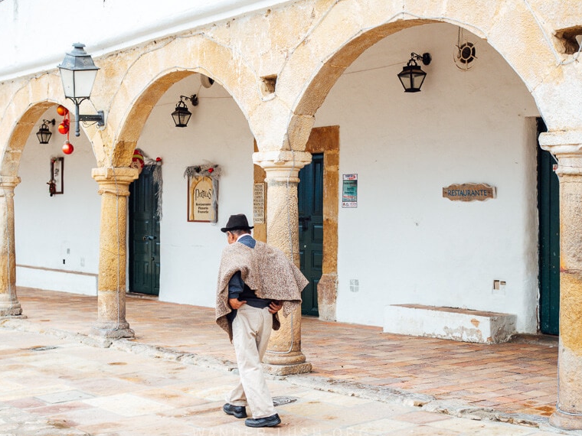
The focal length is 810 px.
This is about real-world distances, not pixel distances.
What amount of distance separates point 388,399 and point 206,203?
622 centimetres

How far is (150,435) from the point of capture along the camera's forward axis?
4.90 m

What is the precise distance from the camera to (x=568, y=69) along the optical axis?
187 inches

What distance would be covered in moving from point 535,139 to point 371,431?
4.11 m

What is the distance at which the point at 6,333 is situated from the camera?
9.34 meters

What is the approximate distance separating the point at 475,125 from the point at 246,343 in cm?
421

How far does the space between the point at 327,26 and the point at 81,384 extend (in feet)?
11.3

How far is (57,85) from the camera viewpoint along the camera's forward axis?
368 inches

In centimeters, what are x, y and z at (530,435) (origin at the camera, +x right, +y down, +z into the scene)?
(138, 126, 471)

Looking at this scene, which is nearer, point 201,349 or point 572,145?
point 572,145

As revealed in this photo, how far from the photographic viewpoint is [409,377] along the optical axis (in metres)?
6.35

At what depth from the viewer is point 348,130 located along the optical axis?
9.48m

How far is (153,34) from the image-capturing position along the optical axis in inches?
315

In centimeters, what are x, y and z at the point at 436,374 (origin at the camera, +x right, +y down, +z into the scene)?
(116, 124, 645)

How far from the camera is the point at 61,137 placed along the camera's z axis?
567 inches

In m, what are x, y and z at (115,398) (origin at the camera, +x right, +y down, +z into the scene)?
(-1.29, 1.32, 5.94)

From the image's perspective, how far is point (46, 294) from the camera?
43.8 ft

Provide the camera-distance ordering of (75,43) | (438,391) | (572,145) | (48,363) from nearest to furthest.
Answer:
(572,145), (438,391), (48,363), (75,43)

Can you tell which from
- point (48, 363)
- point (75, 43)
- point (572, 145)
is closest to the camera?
point (572, 145)

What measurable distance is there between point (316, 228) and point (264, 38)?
12.0ft

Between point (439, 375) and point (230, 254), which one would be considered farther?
point (439, 375)

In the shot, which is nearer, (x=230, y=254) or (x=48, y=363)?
(x=230, y=254)

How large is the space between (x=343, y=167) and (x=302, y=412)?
4.55 metres
